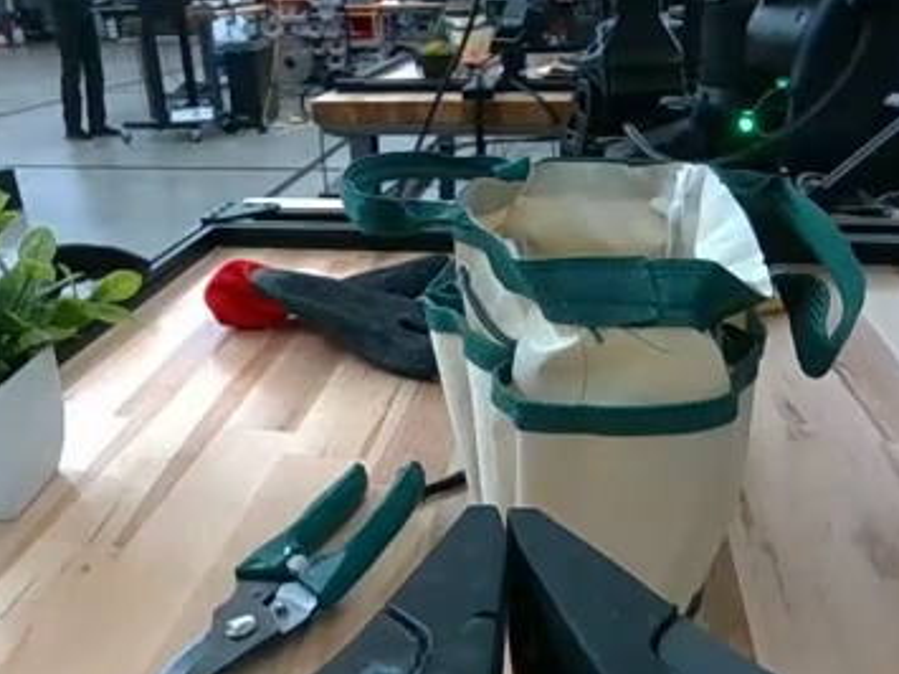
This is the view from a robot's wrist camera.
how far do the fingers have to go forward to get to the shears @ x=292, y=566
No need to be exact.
About 20 centimetres
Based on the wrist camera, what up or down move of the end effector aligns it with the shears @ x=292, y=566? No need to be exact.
12 centimetres down
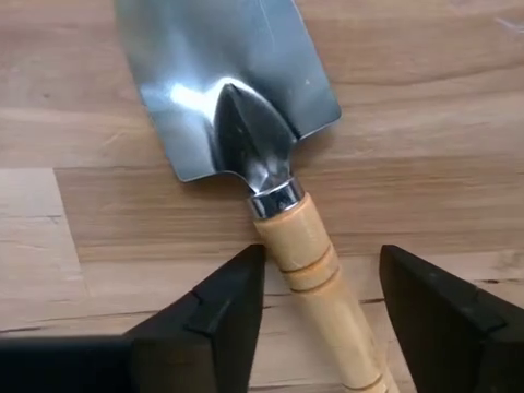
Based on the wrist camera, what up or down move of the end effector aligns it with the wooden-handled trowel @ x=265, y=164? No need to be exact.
3 centimetres up
